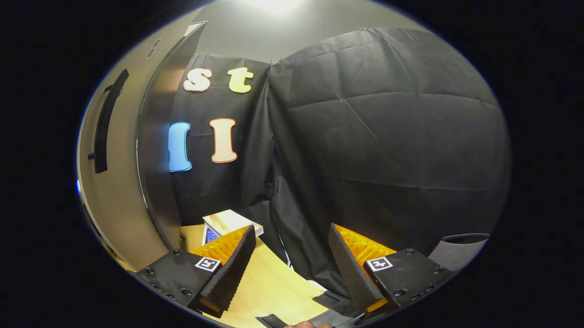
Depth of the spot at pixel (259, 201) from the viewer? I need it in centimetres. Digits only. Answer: 98.1
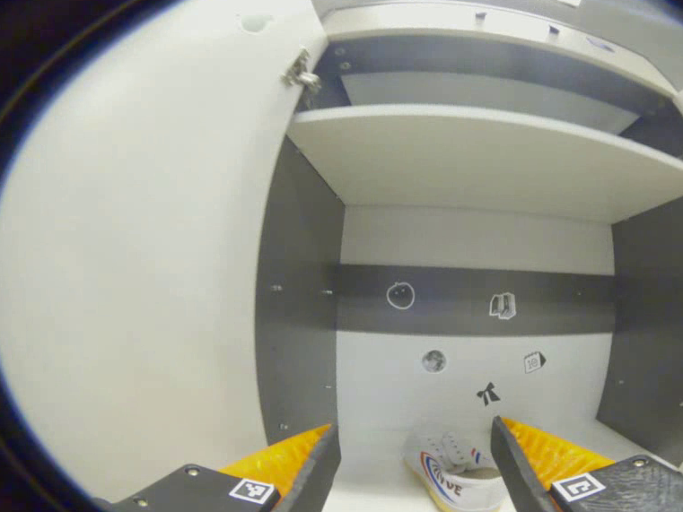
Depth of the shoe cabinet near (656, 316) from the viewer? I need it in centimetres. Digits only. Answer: 21.8
